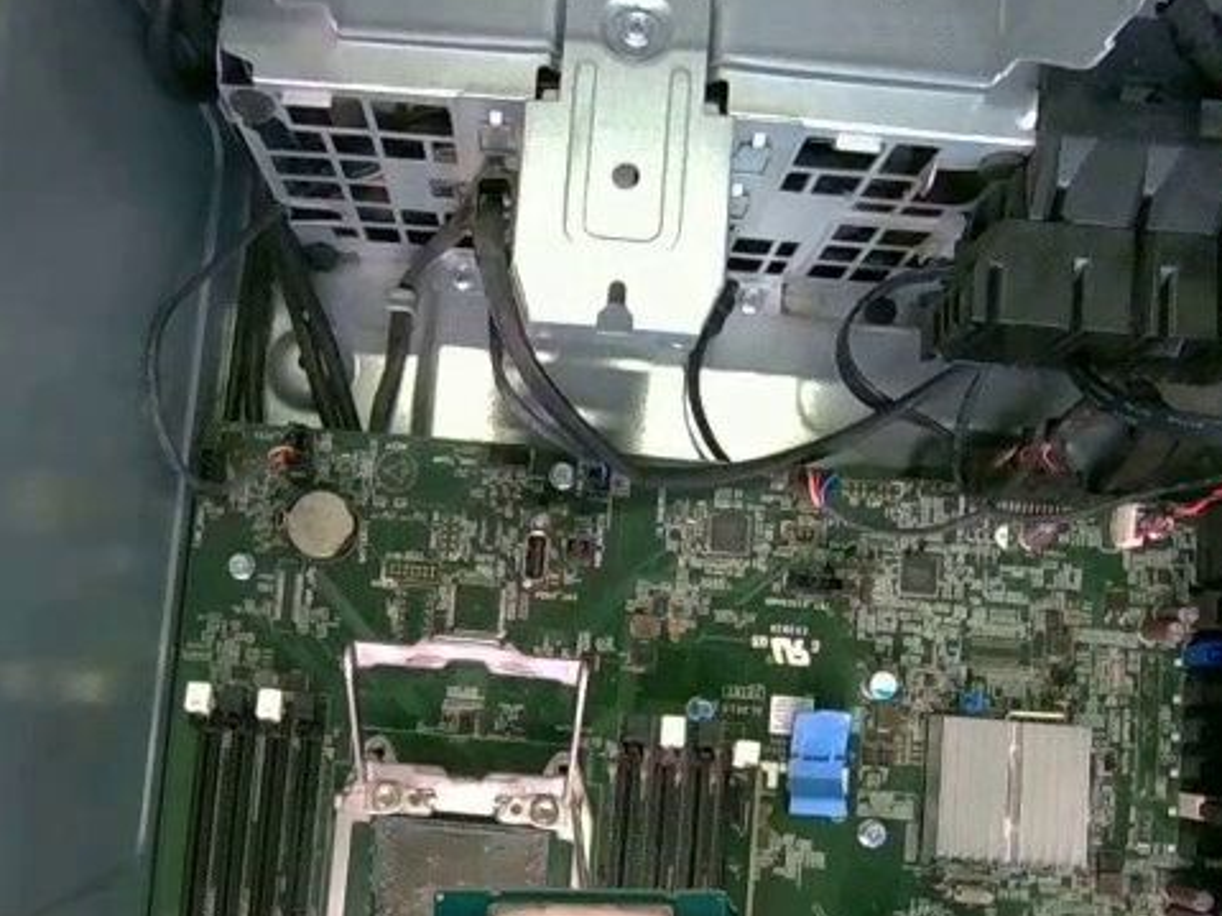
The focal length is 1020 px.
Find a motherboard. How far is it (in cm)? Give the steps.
Pixel: (901, 741)
Edge pixels: (164, 772), (1174, 807)
Span in pixels = sqrt((1174 - 164)^2 + (807 - 772)^2) = 1011 px
Real span: about 30.0 cm
Distance = focal length * real span / span in pixels = 1020 * 30.0 / 1011 = 30.3 cm
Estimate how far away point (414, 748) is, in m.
0.302
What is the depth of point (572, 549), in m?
0.300
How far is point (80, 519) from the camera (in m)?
0.235
